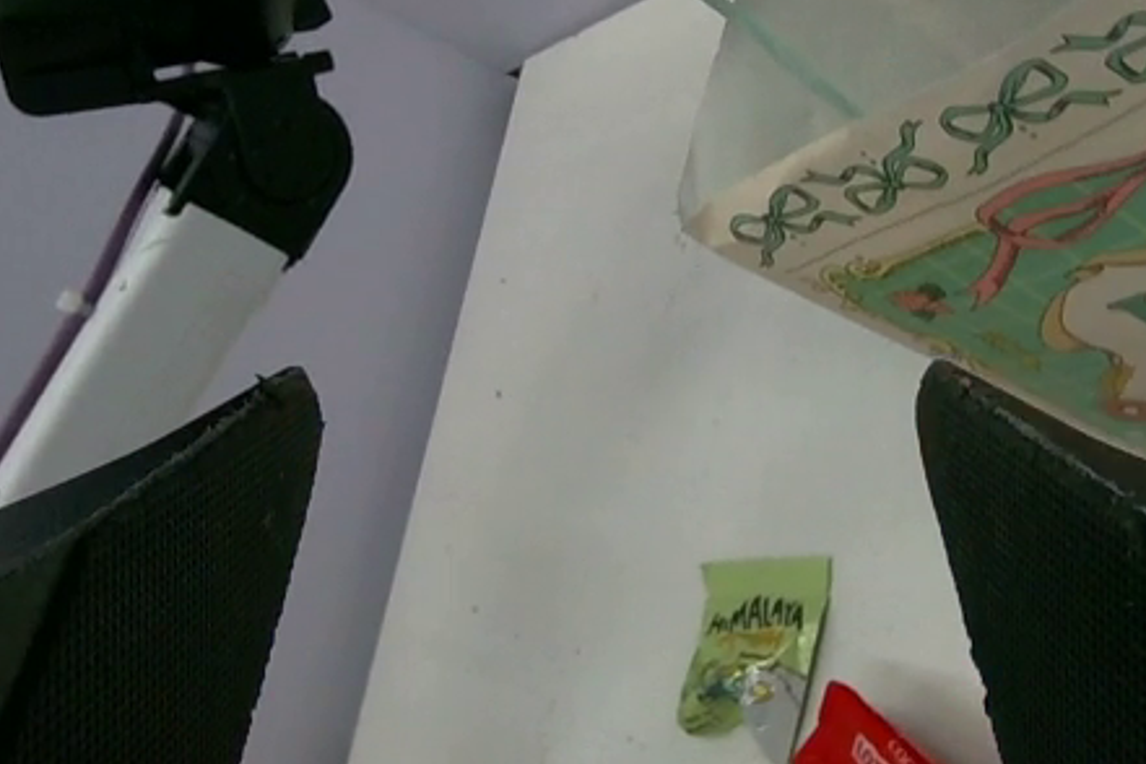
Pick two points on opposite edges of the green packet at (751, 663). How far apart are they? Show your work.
Physical size ≈ 8.2 cm
Edges: (742, 722), (769, 558)
Size in pixels = √((769 - 742)² + (722 - 558)²) = 166 px
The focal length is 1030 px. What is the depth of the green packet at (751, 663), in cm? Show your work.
Distance = focal length × physical size / size in pixels = 1030 × 8.2 / 166 = 50.9 cm
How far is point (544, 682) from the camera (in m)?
0.658
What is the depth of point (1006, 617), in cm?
11.4
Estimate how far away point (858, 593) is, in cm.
49.5
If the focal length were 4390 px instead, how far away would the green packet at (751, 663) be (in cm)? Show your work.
Distance = focal length × physical size / size in pixels = 4390 × 8.2 / 166 = 216.9 cm
